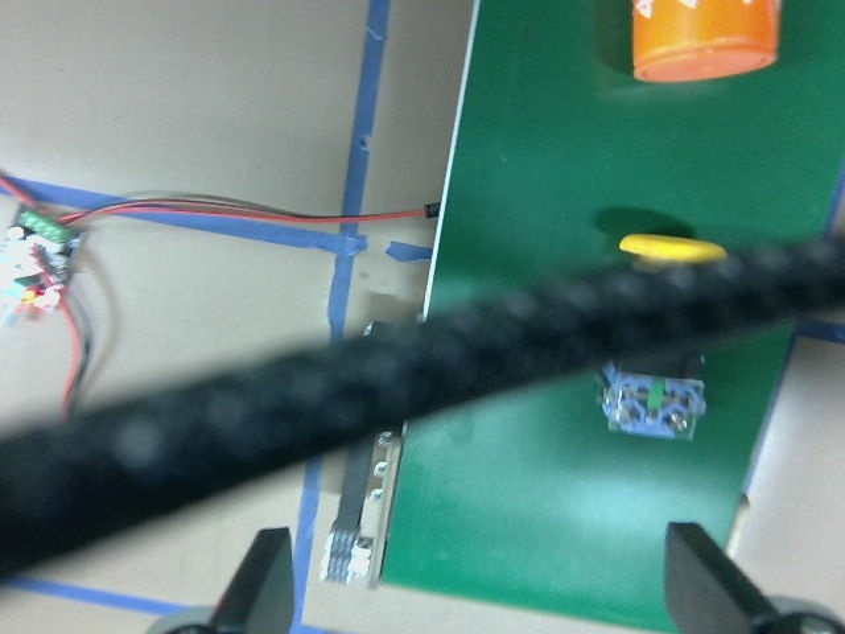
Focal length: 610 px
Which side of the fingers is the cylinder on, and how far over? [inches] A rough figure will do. 3 in right
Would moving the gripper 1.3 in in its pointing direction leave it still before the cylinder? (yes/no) yes
